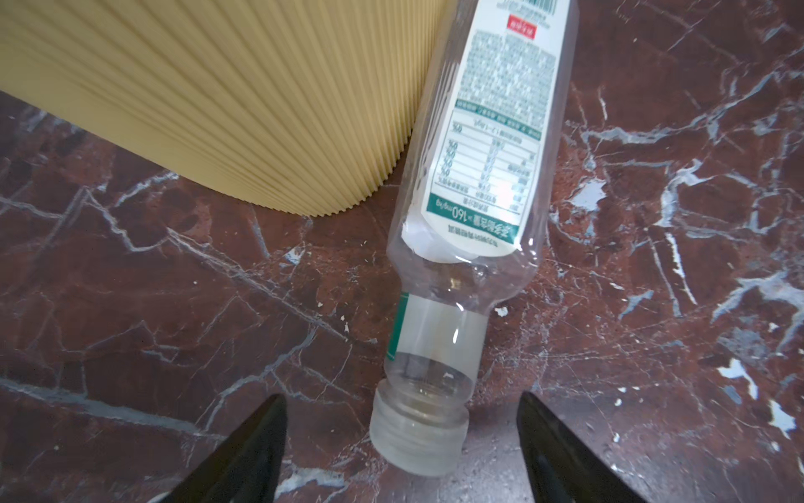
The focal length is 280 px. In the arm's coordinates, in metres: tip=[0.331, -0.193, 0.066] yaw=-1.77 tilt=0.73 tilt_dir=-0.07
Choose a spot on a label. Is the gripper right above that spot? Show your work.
Label: pixel (478, 191)
Going straight down, the gripper lands at: (402, 401)
Gap right in the image ≈ 0.031 m
Gap up in the image ≈ 0.073 m
Image right, in the arm's axes = (cos(yaw), sin(yaw)) = (cos(-1.77), sin(-1.77)) = (-0.198, -0.980)
Image up, in the arm's axes = (-sin(yaw), cos(yaw)) = (0.980, -0.198)
Move = gap right · image right + gap up · image up = 0.031 · (-0.198, -0.980) + 0.073 · (0.980, -0.198) = (0.065, -0.045) m
Goal = tip + move = (0.331, -0.193) + (0.065, -0.045) = (0.396, -0.238) m
Length of the move = √(0.065² + (-0.045)²) = 0.079 m
Lined up (within 0.02 m)? 0.079 ≥ 0.02, so no
